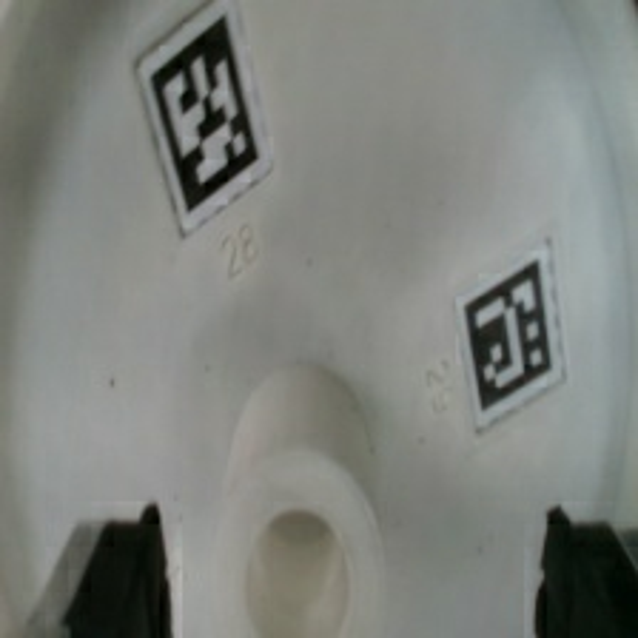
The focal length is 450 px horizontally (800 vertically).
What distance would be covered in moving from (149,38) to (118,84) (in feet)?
0.033

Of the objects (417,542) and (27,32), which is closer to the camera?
(27,32)

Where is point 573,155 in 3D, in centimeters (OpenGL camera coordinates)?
(6.3, 2.2, -11.4)

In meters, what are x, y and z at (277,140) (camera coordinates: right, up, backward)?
(-0.011, 0.024, -0.112)

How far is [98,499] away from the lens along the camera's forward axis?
0.434 ft

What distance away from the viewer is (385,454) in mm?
130

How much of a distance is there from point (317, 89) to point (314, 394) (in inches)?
1.72

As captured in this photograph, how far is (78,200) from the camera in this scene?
0.114 m

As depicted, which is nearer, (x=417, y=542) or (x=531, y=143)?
(x=531, y=143)

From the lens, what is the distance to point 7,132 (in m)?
0.111

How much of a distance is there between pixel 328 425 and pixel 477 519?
5.5cm

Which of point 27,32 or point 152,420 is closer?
point 27,32

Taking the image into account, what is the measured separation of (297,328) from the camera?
122 millimetres

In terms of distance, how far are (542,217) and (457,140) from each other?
0.026m

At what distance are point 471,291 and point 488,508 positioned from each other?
40 millimetres

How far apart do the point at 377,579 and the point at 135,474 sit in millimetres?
72

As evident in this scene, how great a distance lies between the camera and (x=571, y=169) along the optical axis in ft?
0.376

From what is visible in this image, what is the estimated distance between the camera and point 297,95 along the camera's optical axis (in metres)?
0.110

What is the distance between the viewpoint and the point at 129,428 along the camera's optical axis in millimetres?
128

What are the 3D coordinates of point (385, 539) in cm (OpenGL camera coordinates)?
(1.9, -3.9, -13.7)

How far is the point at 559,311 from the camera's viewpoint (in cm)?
12.3
